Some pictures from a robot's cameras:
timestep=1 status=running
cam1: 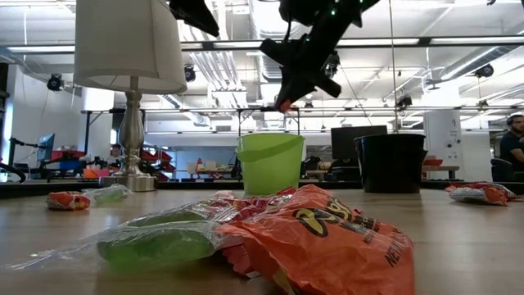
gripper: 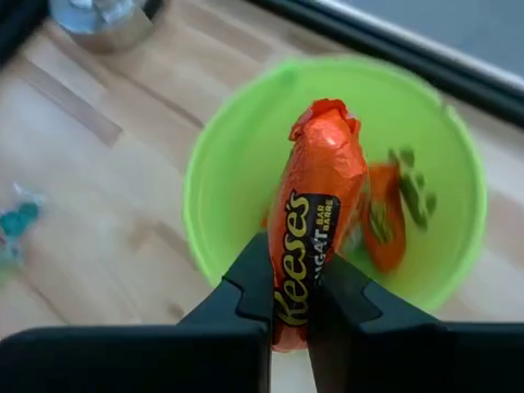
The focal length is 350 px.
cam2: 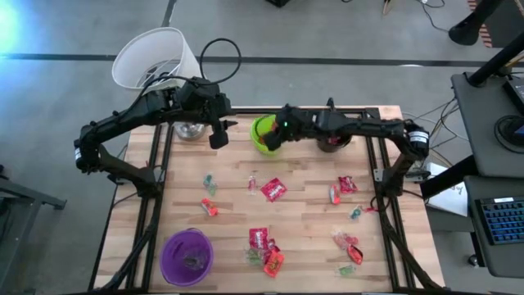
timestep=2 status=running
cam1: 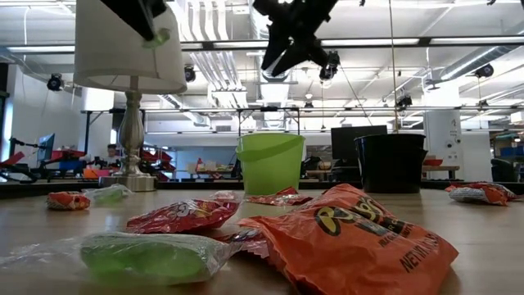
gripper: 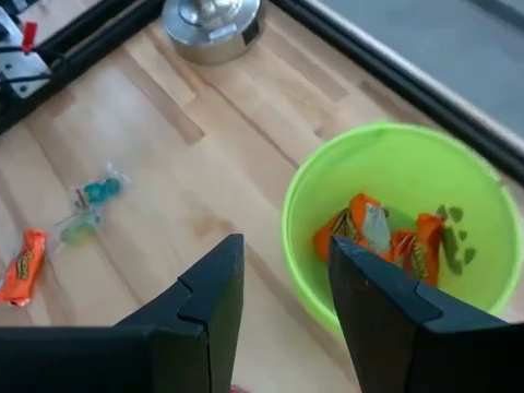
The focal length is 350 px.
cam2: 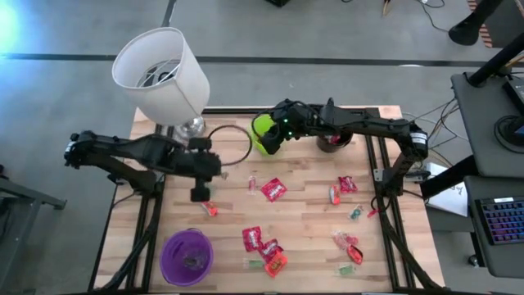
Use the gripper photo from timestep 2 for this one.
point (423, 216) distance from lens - 30.2 cm
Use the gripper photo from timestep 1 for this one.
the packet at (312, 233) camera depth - 7.9 cm
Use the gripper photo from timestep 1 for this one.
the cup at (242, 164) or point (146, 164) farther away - point (146, 164)
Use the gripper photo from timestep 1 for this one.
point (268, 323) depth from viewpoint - 6.1 cm
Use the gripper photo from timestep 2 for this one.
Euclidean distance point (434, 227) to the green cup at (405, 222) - 2.7 cm
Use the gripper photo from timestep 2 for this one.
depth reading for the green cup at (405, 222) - 31.5 cm
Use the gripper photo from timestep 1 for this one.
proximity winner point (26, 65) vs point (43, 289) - point (43, 289)
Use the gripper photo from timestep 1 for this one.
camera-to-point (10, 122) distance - 39.3 cm
